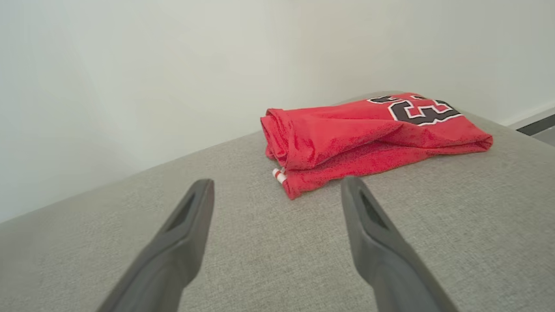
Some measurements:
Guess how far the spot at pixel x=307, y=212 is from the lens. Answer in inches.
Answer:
10.6in
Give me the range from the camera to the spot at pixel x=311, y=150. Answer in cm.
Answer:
28.9cm
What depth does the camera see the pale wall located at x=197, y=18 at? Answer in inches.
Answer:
21.8in
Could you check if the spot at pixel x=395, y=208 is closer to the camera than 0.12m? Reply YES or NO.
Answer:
NO
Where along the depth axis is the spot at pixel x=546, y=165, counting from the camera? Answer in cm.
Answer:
25.8cm
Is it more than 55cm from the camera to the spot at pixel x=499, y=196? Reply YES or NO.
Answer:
NO
